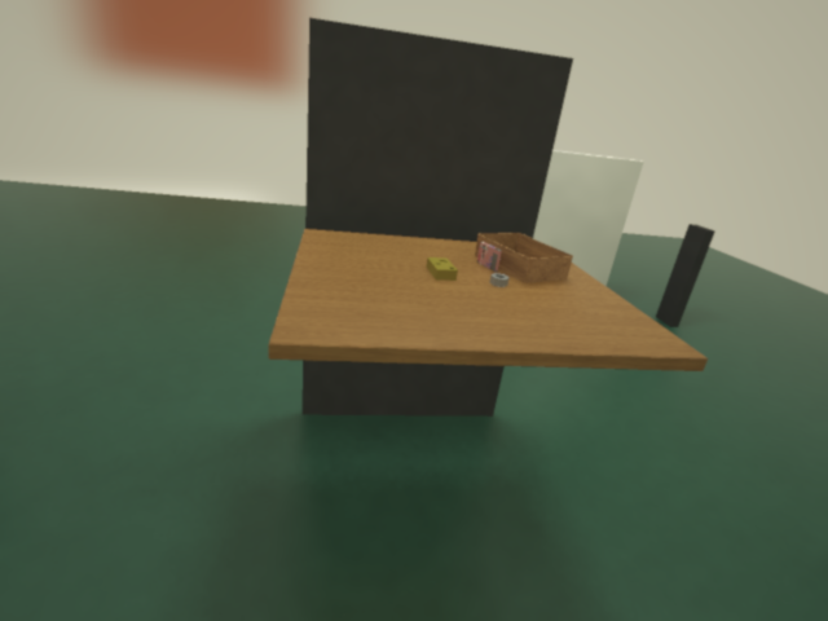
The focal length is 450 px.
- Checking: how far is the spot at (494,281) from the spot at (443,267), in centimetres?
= 12.8
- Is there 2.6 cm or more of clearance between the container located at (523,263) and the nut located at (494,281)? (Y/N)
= Y
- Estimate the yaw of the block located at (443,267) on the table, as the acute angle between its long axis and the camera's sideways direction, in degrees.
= 77
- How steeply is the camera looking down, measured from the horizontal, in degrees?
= 24
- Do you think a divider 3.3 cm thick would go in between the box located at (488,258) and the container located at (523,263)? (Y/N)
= N
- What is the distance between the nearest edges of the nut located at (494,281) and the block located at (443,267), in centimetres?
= 8.3
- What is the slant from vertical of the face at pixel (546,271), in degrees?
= 0
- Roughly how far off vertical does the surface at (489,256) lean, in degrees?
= 0
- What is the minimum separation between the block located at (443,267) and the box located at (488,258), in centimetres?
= 12.0
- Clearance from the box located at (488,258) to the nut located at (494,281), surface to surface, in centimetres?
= 7.6
